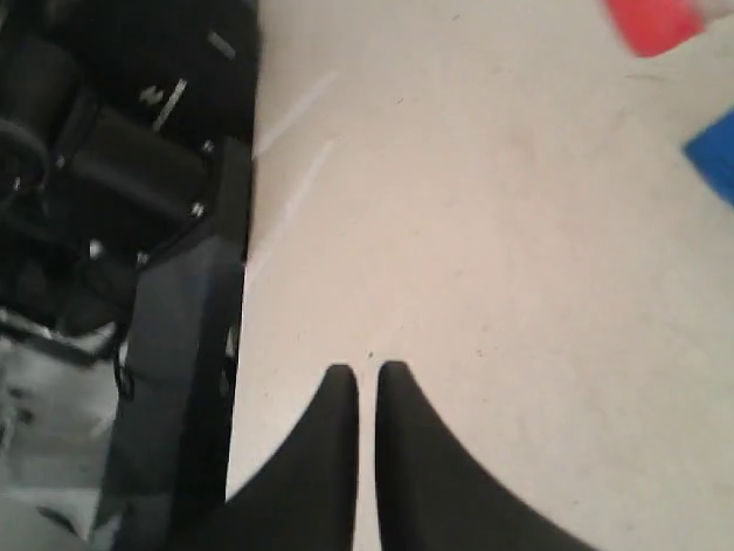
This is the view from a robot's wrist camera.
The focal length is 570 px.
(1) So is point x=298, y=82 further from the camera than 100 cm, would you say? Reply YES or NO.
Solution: NO
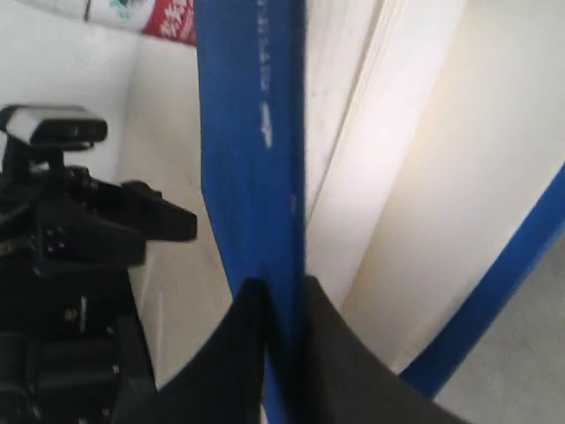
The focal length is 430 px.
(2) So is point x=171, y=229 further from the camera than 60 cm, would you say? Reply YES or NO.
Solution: NO
